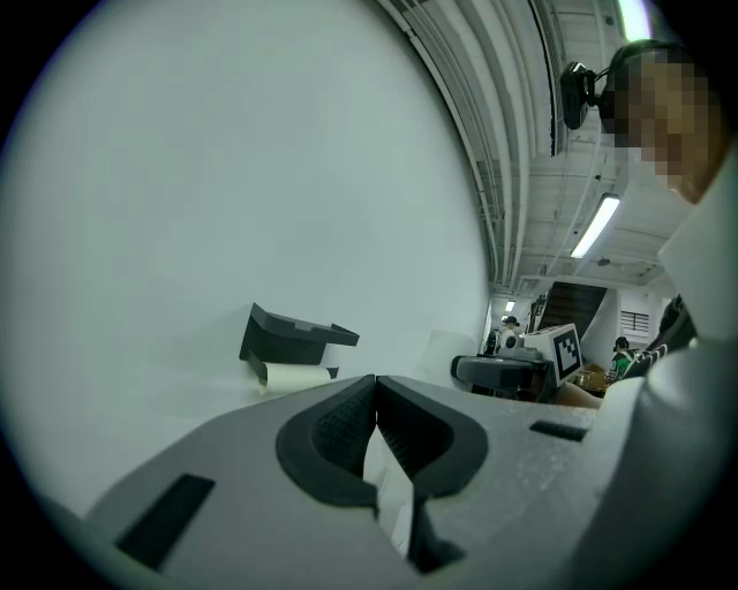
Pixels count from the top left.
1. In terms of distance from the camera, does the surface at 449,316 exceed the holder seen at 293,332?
Yes
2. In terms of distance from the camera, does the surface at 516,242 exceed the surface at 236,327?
Yes
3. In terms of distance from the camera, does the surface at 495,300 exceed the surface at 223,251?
Yes
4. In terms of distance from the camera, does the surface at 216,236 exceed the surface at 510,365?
Yes
